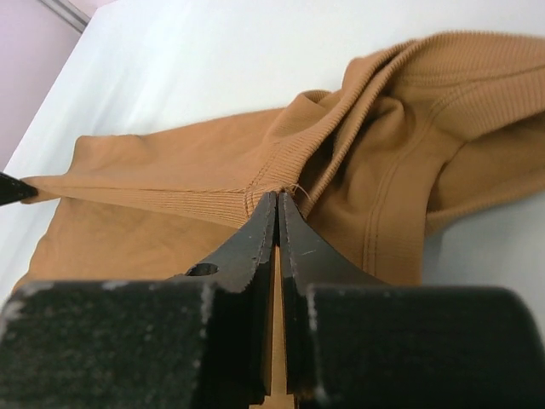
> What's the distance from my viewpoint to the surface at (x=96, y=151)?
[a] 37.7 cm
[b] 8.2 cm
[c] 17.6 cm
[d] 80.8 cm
a
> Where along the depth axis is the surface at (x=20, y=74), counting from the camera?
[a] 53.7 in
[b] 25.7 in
b
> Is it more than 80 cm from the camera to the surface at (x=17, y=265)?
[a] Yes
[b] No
b
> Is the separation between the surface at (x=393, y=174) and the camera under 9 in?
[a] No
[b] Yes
b
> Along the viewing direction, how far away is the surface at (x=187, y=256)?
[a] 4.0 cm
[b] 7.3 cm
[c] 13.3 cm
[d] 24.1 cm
d
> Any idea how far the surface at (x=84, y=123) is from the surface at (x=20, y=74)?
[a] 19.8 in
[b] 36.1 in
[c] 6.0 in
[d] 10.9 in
d
